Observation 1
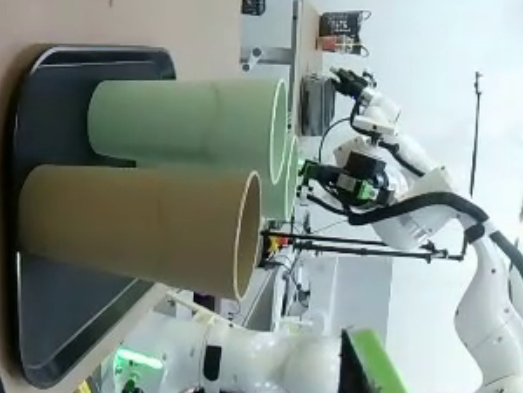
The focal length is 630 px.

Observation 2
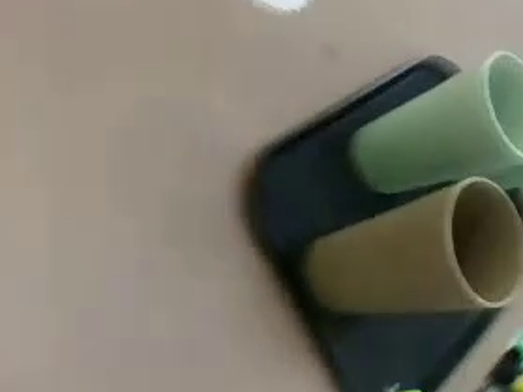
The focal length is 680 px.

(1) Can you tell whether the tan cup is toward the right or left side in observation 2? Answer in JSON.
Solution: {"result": "right"}
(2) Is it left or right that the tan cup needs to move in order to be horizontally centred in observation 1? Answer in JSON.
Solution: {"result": "right"}
